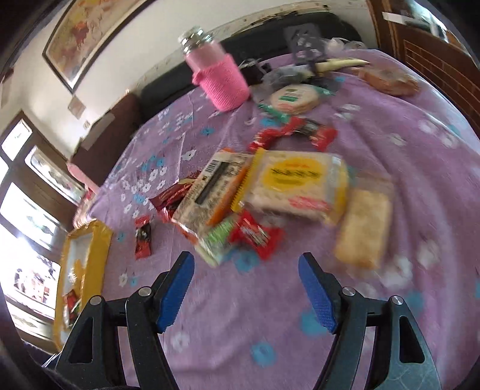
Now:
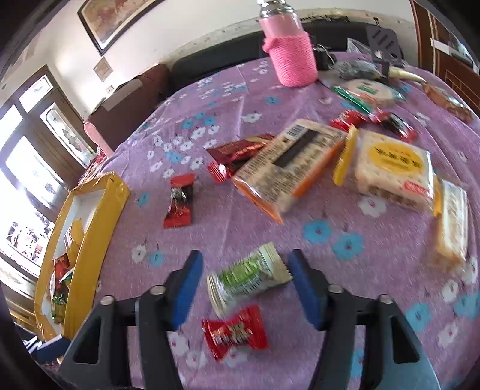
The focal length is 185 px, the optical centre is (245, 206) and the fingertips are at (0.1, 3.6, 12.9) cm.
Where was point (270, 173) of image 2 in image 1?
[193, 211]
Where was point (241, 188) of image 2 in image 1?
[177, 225]
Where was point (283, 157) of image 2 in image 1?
[202, 194]
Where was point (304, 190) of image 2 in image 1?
[219, 219]
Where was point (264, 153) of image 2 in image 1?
[189, 194]
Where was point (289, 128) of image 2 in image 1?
[207, 165]
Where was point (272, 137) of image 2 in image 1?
[197, 176]
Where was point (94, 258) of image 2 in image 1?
[93, 288]
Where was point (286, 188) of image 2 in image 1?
[203, 220]
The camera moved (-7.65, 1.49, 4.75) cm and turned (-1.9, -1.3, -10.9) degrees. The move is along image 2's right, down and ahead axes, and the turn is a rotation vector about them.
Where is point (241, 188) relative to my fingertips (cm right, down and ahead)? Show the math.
Same point in image 1: (177, 225)
Lens distortion: too large to triangulate
Depth ≈ 15.9 cm
Right of the camera = (x − centre x) × depth ÷ focal length = (241 − 245) × 15.9 ÷ 185 = -0.3 cm
Down from the camera = (y − centre y) × depth ÷ focal length = (188 − 206) × 15.9 ÷ 185 = -1.5 cm
Offset = (right, down, depth) − fingertips = (-0.3, -1.5, 15.9) − (0.1, 3.6, 12.9) = (-0.4, -5.1, 3.0) cm
If I closed now, would that point be between the fingertips? no
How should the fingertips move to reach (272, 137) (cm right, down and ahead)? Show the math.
Same point in image 1: (197, 176)
Lens distortion: small
With the camera's turn undone = (197, 176) rotated by (1.9, 1.3, 10.9) degrees = (208, 162)
Shift in x = 208 − 272 = -64 px
Pixels from centre = 208 − 245 = -37 px
Depth = (focal length × move right − pixels from centre × move ahead) ÷ shift = (185 × (-7.65) − (-37) × 4.75) ÷ (-64) = (-1415.25 − (-175.75)) ÷ (-64) = -1239.5 ÷ (-64) = 19.4 cm
Right of the camera ≈ 3.1 cm
Down from the camera ≈ -7.6 cm
Offset = (right, down, depth) − fingertips = (3.1, -7.6, 19.4) − (0.1, 3.6, 12.9) = (3.0, -11.2, 6.5) cm
If I closed now, would that point be between the fingertips? no
